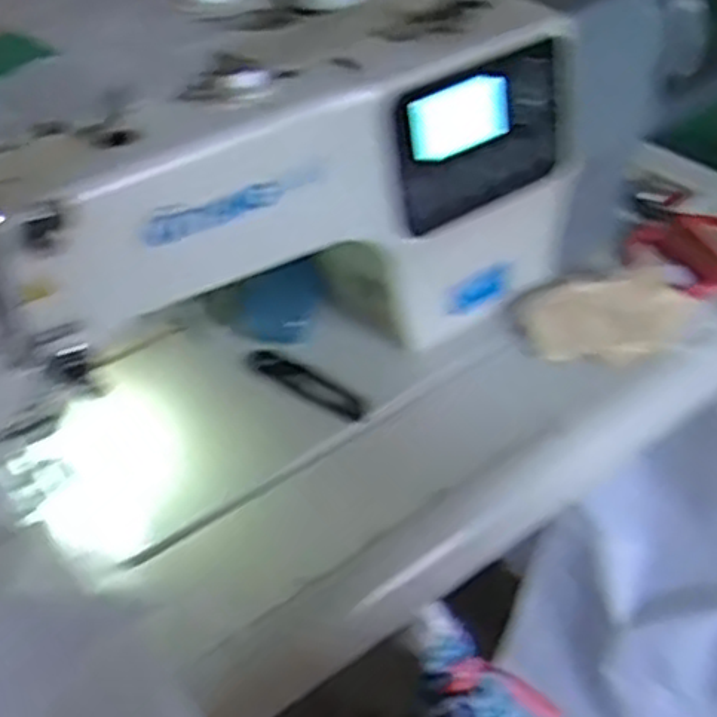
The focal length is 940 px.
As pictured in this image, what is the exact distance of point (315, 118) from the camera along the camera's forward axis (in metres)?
0.54

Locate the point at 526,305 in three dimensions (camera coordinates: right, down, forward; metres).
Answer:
(0.126, -0.041, 0.716)

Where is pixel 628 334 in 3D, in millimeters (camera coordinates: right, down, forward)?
(198, -19, 704)

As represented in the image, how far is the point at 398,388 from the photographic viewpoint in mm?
670

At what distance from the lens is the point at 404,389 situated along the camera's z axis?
670 millimetres

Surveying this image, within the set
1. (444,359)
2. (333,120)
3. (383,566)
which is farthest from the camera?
(444,359)

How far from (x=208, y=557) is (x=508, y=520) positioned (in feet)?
0.65

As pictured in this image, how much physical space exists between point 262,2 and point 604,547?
2.245ft

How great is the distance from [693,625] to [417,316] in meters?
0.41

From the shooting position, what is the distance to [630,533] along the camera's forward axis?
946 millimetres

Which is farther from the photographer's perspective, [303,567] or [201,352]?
[201,352]

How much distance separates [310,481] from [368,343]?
0.450ft

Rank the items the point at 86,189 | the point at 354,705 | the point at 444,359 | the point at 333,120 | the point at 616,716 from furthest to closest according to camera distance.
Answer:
the point at 354,705
the point at 616,716
the point at 444,359
the point at 333,120
the point at 86,189

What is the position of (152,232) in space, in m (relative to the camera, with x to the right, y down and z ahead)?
(-0.117, -0.072, 0.526)

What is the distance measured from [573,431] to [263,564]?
24.0 cm

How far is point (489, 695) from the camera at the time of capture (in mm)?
777

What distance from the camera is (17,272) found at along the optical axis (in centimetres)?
47.7

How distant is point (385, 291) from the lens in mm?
677

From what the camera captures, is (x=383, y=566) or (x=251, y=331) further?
(x=251, y=331)

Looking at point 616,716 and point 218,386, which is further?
point 616,716

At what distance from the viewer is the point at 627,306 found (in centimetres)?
71.5

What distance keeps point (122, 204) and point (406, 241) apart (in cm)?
20.4

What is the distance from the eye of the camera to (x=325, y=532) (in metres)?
0.60
